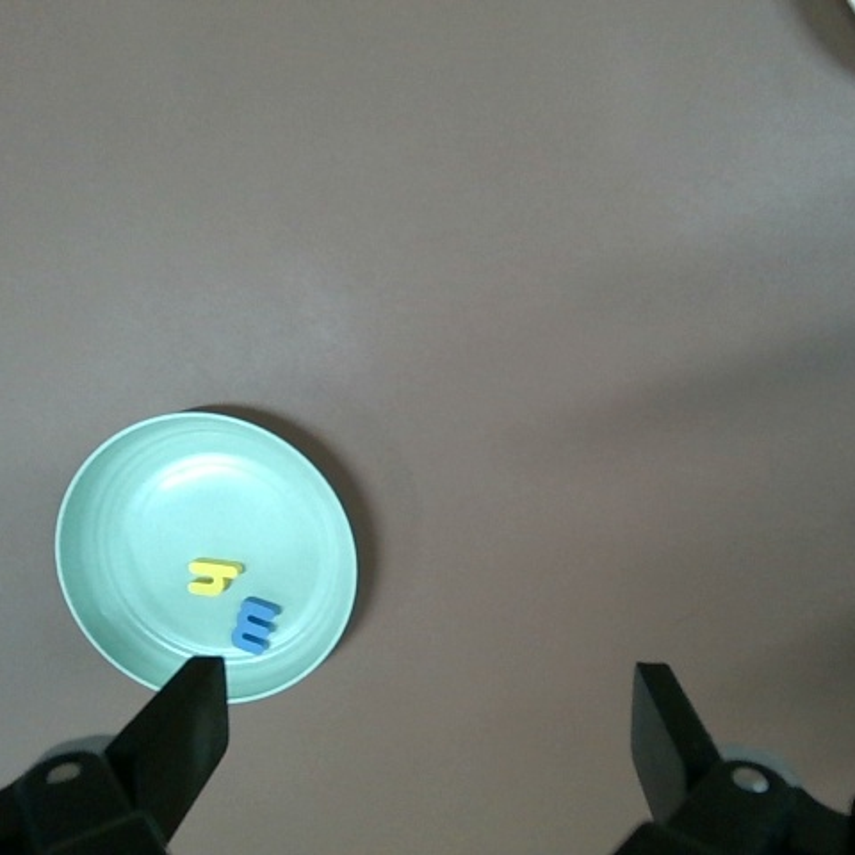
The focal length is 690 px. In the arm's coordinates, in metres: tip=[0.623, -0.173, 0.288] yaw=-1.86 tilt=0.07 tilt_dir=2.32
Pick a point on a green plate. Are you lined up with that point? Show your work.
Green plate: at (182, 488)
Spot straight below the gripper: (475, 464)
Error right in the image ≈ -0.196 m
Error up in the image ≈ -0.015 m
Image right, in the arm's axes = (cos(yaw), sin(yaw)) = (cos(-1.86), sin(-1.86)) = (-0.285, -0.958)
Image up, in the arm's axes = (-sin(yaw), cos(yaw)) = (0.958, -0.285)
Move = error right × image right + error up × image up = -0.196 × (-0.285, -0.958) + (-0.015) × (0.958, -0.285) = (0.041, 0.192) m
New position = tip + move = (0.623, -0.173) + (0.041, 0.192) = (0.664, 0.019) m
Distance to move = √(0.041² + 0.192²) = 0.196 m
Lined up (within 0.02 m)? 0.196 ≥ 0.02, so no
